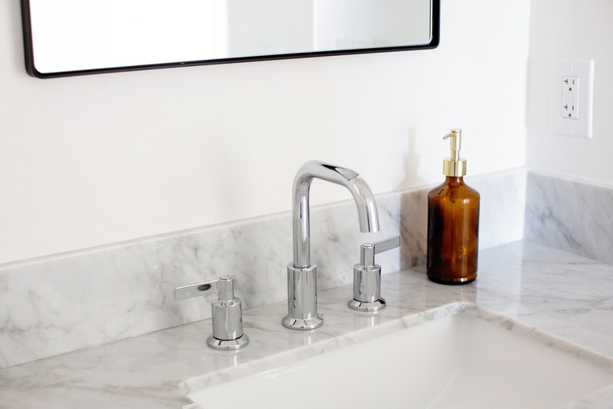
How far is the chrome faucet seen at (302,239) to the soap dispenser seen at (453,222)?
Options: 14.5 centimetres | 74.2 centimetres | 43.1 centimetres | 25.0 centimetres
25.0 centimetres
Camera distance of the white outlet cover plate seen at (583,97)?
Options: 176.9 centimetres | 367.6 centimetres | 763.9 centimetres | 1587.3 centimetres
176.9 centimetres
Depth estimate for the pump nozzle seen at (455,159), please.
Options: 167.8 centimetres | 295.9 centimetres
167.8 centimetres
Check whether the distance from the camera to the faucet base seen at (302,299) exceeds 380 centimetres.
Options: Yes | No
No
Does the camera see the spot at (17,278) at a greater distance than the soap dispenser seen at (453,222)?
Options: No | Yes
No
